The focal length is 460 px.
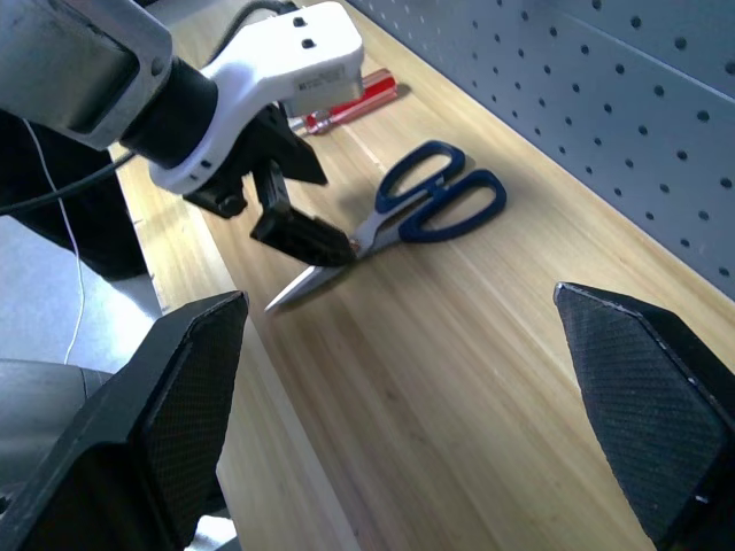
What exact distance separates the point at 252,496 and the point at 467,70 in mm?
339

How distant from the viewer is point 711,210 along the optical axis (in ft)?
0.76

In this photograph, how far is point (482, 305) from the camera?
262 mm

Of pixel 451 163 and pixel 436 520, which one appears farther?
pixel 451 163

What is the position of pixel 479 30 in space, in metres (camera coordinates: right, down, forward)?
(0.086, -0.178, 0.327)

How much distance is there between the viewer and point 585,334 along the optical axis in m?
0.09

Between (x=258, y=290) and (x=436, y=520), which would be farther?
(x=258, y=290)

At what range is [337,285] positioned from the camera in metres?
0.29

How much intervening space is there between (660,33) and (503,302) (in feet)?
0.49

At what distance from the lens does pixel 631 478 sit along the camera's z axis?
0.249 feet

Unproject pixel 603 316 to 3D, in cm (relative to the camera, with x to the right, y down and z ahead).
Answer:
(4.5, 0.8, 8.4)

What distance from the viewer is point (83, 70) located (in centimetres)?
16.6

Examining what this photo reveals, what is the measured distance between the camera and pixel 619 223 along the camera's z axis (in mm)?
271

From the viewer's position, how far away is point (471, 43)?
0.34 m

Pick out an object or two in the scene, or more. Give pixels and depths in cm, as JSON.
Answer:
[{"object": "black-handled scissors", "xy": [404, 219], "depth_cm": 30.4}]

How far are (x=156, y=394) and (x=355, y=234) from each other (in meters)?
0.25

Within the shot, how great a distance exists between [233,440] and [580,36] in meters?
0.29

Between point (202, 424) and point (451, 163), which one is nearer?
point (202, 424)
